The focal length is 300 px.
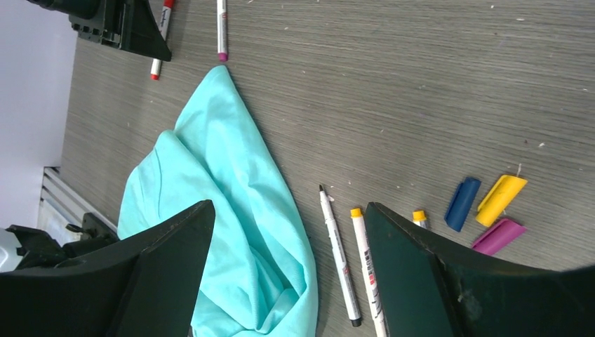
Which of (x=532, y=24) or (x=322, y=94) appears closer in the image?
(x=532, y=24)

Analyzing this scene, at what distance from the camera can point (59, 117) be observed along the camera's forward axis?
0.637 m

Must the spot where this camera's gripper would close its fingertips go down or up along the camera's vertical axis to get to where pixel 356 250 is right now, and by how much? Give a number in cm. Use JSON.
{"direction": "down", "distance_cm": 5.6}

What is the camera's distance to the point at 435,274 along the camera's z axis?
77 millimetres

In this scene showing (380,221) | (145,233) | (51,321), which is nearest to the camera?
(51,321)

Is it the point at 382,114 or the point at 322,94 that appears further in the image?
the point at 322,94

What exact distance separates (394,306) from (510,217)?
166 mm

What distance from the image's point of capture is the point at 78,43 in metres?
0.563

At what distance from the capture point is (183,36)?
0.406 m

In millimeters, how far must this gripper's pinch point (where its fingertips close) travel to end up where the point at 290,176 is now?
171

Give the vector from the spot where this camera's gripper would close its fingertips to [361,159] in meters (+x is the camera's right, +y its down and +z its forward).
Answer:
(0.065, -0.030, 0.130)

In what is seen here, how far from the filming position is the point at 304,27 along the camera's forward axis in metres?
0.307

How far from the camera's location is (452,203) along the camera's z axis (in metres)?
0.236

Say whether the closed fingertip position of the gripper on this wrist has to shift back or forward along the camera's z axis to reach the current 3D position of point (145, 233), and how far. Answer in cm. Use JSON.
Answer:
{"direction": "back", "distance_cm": 4.9}

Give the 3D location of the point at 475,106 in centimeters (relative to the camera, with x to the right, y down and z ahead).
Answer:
(13.9, -5.0, 23.0)

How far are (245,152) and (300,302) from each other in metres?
0.155

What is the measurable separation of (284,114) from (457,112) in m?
0.163

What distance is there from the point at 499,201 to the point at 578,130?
2.60 inches

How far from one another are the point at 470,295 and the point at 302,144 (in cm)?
25.8

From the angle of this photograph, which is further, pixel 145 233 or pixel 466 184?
pixel 466 184

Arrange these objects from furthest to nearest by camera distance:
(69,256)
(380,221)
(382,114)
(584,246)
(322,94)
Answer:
(69,256) > (322,94) > (382,114) > (584,246) > (380,221)

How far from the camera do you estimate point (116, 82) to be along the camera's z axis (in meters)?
0.498

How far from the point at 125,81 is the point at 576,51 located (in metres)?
0.542

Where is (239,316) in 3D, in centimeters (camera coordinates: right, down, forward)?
(-5.7, 15.1, 31.6)

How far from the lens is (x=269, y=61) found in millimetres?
332

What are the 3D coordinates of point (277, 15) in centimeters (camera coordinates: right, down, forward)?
(-1.8, -16.9, 32.5)

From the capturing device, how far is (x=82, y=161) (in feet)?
1.861
